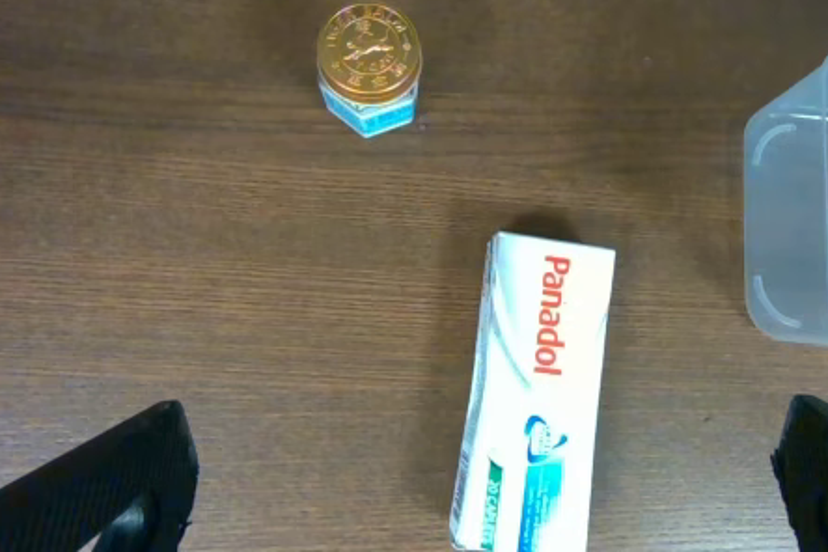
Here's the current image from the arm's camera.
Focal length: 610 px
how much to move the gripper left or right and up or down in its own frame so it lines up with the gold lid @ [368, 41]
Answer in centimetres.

It's 4.7 centimetres to the left and 3.1 centimetres up.

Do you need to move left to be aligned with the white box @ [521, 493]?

Nope.

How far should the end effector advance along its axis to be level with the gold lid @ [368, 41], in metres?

The gold lid @ [368, 41]: 0.166 metres.

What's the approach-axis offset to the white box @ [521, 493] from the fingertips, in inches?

3.5 inches forward.

